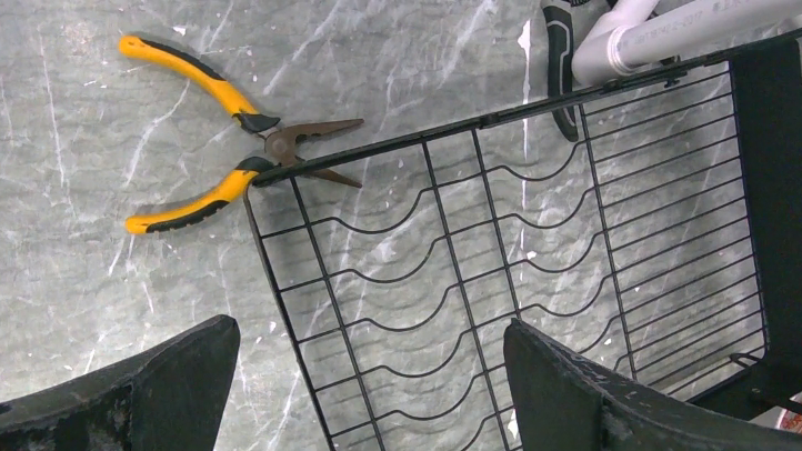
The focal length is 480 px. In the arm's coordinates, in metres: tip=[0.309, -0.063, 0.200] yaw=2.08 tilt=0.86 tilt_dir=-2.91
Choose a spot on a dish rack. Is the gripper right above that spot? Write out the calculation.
Dish rack: pixel (588, 238)
Spot straight below the gripper: (297, 276)
Offset right in the picture: about 0.238 m
Offset up in the picture: about 0.028 m
Picture right, in the arm's axes = (cos(yaw), sin(yaw)) = (cos(2.08), sin(2.08)) = (-0.487, 0.873)
Picture up, in the arm's axes = (-sin(yaw), cos(yaw)) = (-0.873, -0.487)
Move = offset right * picture right + offset up * picture up = 0.238 * (-0.487, 0.873) + 0.028 * (-0.873, -0.487) = (-0.140, 0.194) m
Target = tip + move = (0.309, -0.063) + (-0.140, 0.194) = (0.169, 0.131) m
Distance to move = sqrt((-0.140)^2 + 0.194^2) = 0.239 m
Lined up (within 0.02 m)? 0.239 >= 0.02, so no
